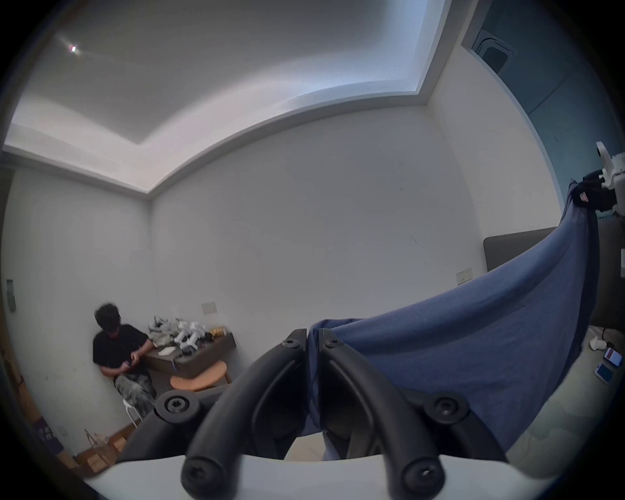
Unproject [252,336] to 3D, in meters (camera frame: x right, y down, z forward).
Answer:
(-0.509, 0.713, 1.389)

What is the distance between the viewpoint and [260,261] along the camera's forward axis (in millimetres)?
1396

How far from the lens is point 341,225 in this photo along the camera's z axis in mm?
1322

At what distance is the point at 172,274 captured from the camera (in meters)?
1.525

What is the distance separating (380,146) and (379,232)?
72.8 centimetres

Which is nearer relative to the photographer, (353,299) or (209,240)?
(353,299)

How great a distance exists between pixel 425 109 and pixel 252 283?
2.283 m

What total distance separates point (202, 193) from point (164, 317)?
1.412 meters

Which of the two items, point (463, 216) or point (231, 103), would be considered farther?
point (231, 103)

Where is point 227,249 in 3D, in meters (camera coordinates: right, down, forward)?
(-0.719, -0.009, 1.442)

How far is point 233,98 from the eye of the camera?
1.376 meters

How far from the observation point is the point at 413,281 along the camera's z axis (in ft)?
4.039

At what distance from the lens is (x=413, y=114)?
1.262 metres

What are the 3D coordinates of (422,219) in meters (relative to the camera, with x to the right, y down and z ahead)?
(0.833, -0.238, 1.236)

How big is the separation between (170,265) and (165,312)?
548 millimetres

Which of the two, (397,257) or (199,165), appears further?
(199,165)

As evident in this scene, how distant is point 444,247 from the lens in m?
1.203

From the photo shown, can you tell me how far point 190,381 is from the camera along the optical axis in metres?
0.830

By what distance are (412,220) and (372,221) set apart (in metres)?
0.322

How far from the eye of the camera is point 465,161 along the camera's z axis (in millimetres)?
1043

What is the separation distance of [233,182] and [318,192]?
0.766 m
